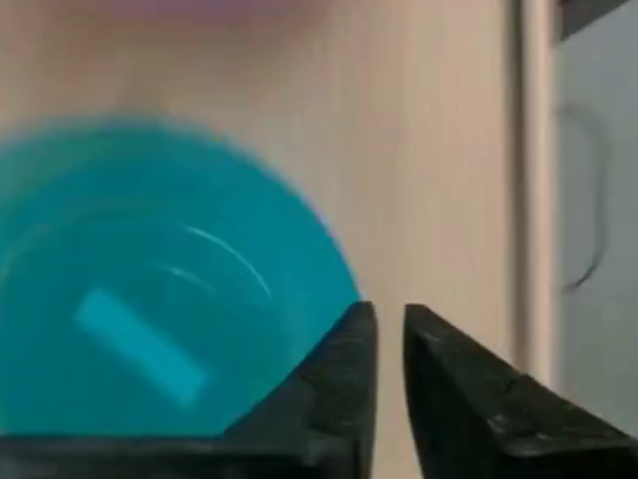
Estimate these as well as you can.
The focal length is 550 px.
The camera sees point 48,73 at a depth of 17.6 cm.
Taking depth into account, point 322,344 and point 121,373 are 9.4 cm apart.
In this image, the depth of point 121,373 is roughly 15.8 cm.
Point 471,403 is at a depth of 6.7 cm.
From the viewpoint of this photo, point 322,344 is 8.5 cm away.
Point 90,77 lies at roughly 17.9 cm from the camera.
